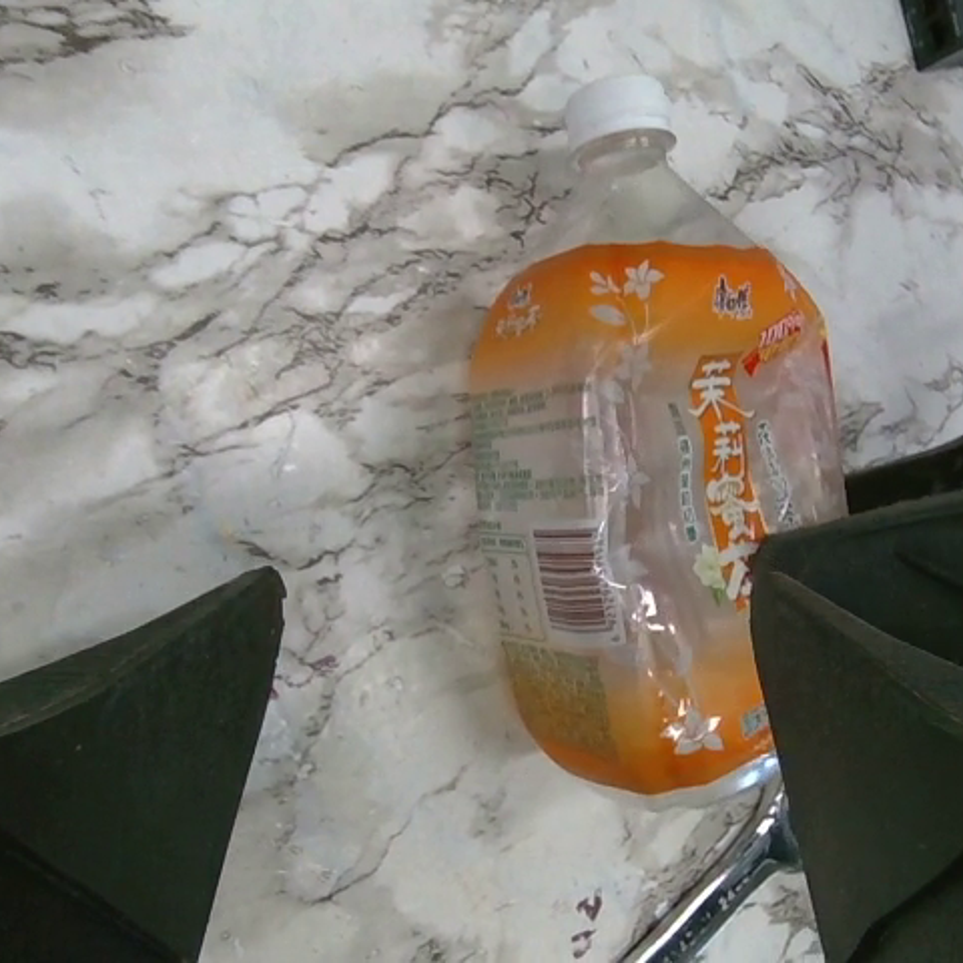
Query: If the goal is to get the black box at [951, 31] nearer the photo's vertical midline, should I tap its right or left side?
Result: Right
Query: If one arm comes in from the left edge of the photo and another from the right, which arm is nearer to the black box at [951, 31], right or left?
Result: Right
